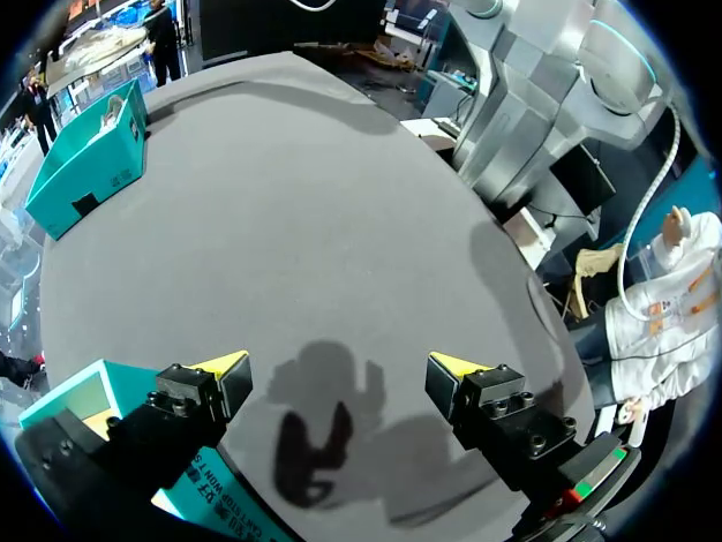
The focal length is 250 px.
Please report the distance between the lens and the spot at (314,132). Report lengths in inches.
17.7in, roughly.
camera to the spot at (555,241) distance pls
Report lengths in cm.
It's 87.2cm away.
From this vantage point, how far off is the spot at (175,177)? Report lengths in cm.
The spot at (175,177) sits about 33.6cm away.
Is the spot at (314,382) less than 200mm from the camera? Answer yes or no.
no
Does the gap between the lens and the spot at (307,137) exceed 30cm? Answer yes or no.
yes
